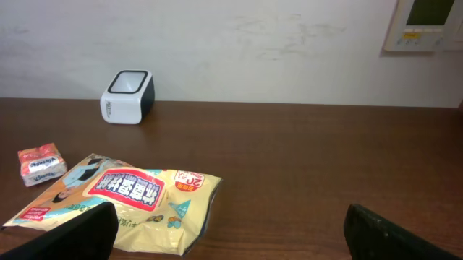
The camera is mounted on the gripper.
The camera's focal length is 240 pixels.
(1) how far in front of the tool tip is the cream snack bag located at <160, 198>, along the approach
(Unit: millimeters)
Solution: 154
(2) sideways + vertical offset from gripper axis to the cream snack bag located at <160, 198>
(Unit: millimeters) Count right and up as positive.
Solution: -86, -125
